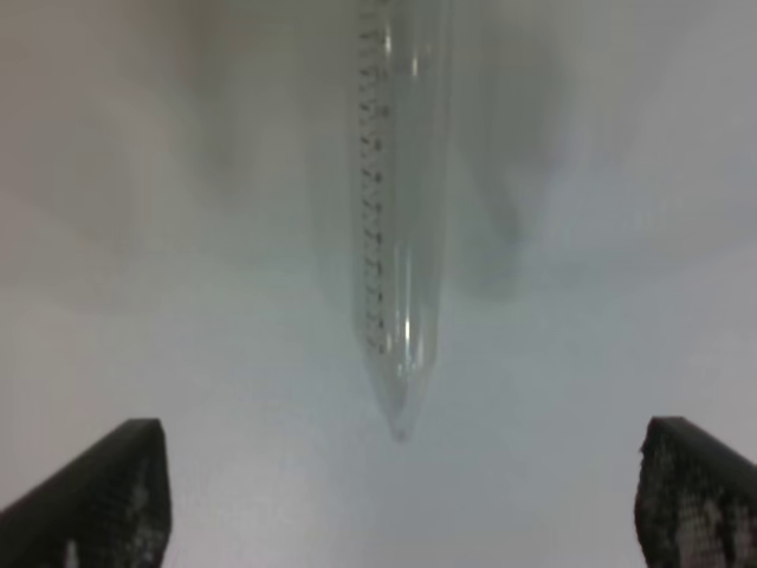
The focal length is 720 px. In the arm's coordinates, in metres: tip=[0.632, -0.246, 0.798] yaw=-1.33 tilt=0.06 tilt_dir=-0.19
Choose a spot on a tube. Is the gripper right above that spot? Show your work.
Tube: pixel (402, 236)
Where the gripper would land: (379, 342)
Gap right in the picture: about 0.005 m
Gap up in the picture: about 0.025 m
Picture right, in the arm's axes = (cos(yaw), sin(yaw)) = (cos(-1.33), sin(-1.33)) = (0.238, -0.971)
Picture up, in the arm's axes = (-sin(yaw), cos(yaw)) = (0.971, 0.238)
Move = gap right * picture right + gap up * picture up = 0.005 * (0.238, -0.971) + 0.025 * (0.971, 0.238) = (0.025, 0.001) m
Target = tip + move = (0.632, -0.246) + (0.025, 0.001) = (0.657, -0.245) m
Distance to move = sqrt(0.025^2 + 0.001^2) = 0.025 m
Lined up (within 0.02 m)? 0.025 >= 0.02, so no
